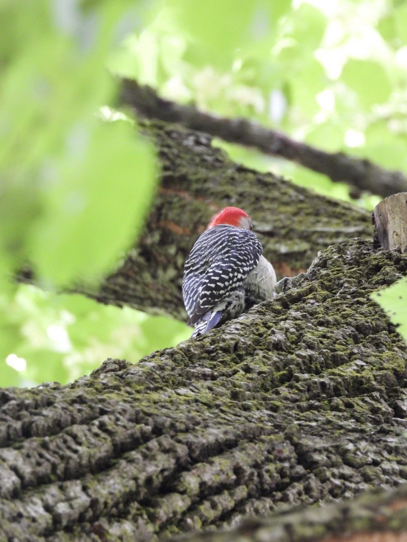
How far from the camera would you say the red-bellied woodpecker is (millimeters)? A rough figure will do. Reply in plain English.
Roughly 1267 mm.
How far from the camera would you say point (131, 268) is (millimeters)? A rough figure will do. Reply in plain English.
Roughly 1235 mm.
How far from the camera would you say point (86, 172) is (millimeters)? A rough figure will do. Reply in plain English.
Roughly 607 mm.
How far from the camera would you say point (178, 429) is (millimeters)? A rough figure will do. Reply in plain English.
Roughly 727 mm.
